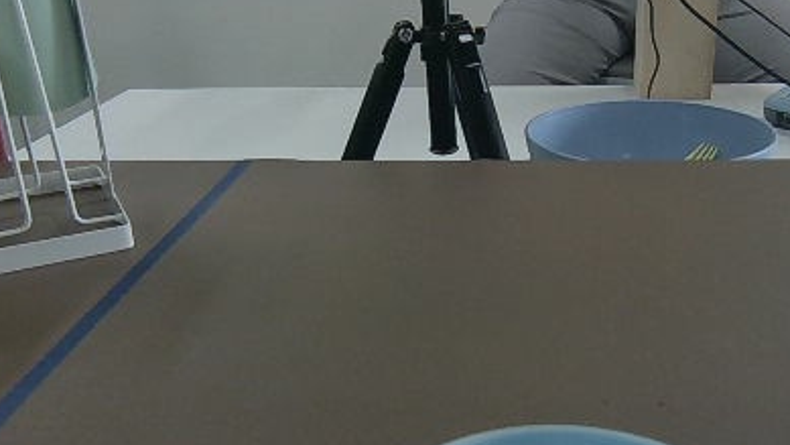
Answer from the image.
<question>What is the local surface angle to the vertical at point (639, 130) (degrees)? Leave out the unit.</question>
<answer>34</answer>
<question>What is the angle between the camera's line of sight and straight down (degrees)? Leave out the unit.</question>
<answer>70</answer>
